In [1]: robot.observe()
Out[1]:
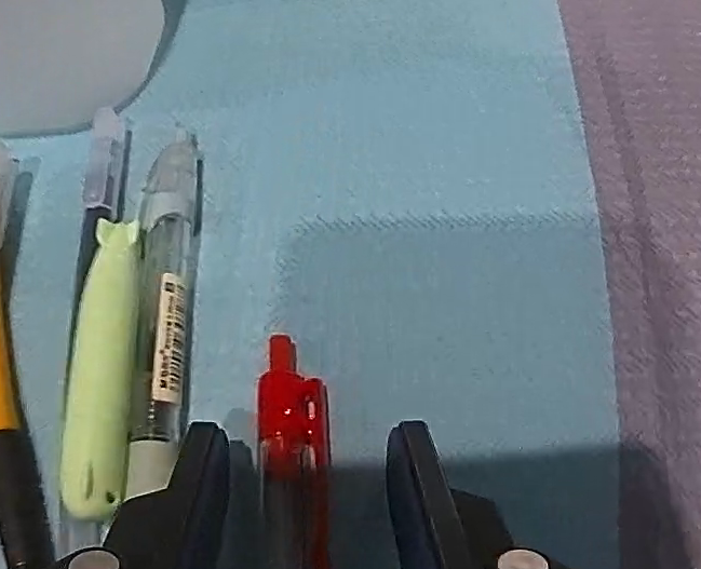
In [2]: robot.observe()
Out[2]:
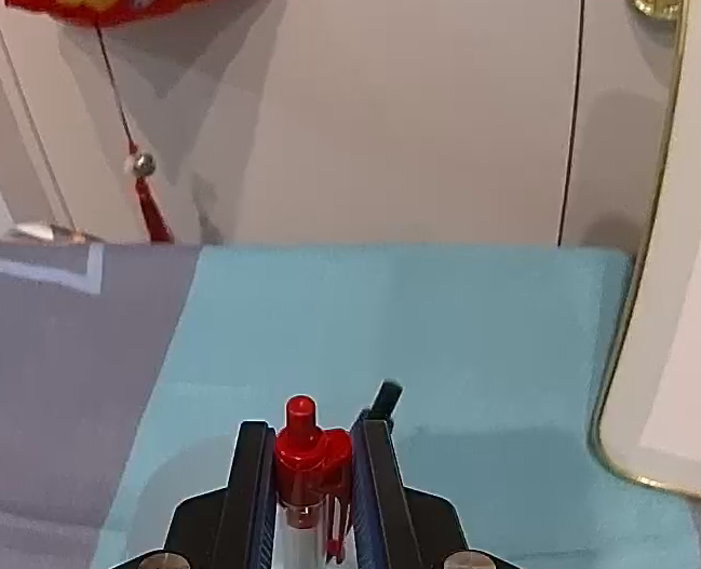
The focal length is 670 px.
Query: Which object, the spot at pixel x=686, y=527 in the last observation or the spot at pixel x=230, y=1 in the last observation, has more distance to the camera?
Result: The spot at pixel x=230, y=1 in the last observation.
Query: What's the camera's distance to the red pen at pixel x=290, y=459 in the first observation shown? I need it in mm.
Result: 127 mm.
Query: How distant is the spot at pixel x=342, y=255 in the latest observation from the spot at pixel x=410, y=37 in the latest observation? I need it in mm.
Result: 219 mm.
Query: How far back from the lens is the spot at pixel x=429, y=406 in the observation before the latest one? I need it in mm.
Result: 136 mm.
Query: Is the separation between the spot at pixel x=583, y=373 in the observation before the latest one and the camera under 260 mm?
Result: Yes.
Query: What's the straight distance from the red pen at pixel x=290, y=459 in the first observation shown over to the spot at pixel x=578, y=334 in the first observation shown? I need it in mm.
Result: 67 mm.
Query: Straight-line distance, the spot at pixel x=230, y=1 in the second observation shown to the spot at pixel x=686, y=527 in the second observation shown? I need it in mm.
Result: 481 mm.
